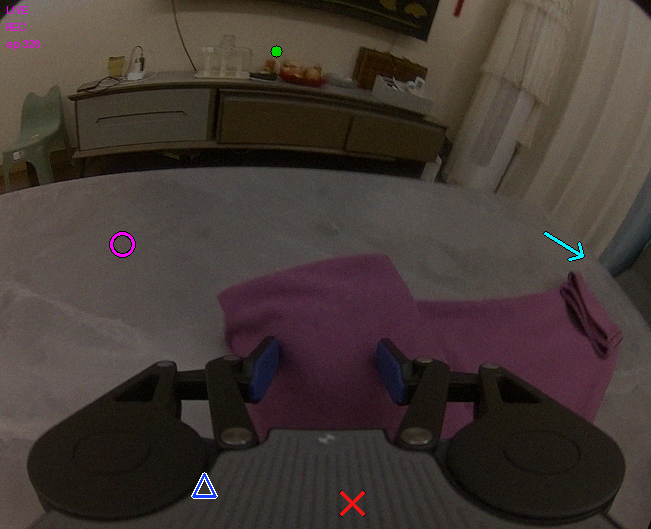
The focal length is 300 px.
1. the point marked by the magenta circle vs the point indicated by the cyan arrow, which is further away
the point indicated by the cyan arrow
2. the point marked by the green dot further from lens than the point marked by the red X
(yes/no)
yes
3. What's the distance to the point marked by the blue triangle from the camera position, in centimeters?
4.5 cm
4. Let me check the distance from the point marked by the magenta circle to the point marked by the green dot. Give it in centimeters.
145.4 cm
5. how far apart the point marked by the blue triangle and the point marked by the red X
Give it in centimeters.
2.8 cm
